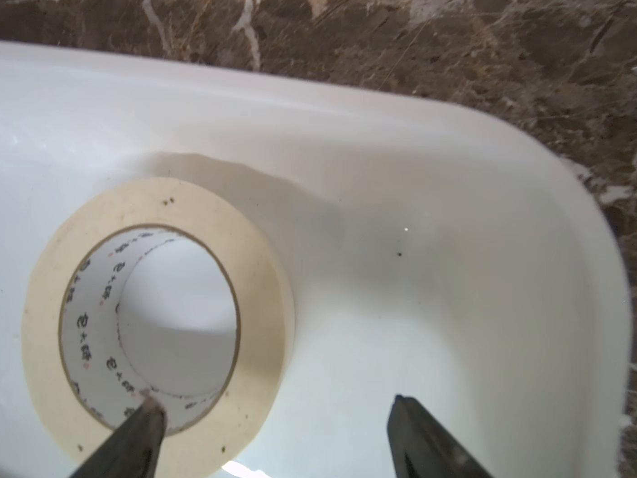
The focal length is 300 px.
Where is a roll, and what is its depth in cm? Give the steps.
Location: (85, 385)
Opposite edges: (28, 289), (284, 370)
Size in pixels = √((284 - 28)² + (370 - 289)²) = 269 px
Actual size ≈ 11.6 cm
Depth = focal length × actual size / size in pixels = 300 × 11.6 / 269 = 12.9 cm
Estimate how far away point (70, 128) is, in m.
0.15
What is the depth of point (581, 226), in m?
0.07
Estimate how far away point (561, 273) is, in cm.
7.8
